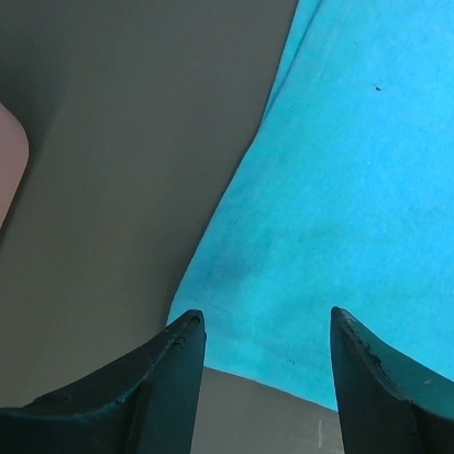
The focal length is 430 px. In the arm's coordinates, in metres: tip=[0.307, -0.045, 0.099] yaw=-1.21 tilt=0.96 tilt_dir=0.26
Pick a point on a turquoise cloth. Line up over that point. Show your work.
Turquoise cloth: pixel (419, 187)
Going straight down, the gripper lands at: (247, 313)
Offset right in the picture ≈ 0.097 m
Offset up in the picture ≈ 0.069 m
Picture right, in the arm's axes = (cos(yaw), sin(yaw)) = (cos(-1.21), sin(-1.21)) = (0.353, -0.936)
Picture up, in the arm's axes = (-sin(yaw), cos(yaw)) = (0.936, 0.353)
Move = offset right × picture right + offset up × picture up = 0.097 × (0.353, -0.936) + 0.069 × (0.936, 0.353) = (0.099, -0.066) m
New position = tip + move = (0.307, -0.045) + (0.099, -0.066) = (0.406, -0.111) m
Distance to move = √(0.099² + (-0.066)²) = 0.119 m
Lined up already (within 0.02 m)? 0.119 ≥ 0.02, so no
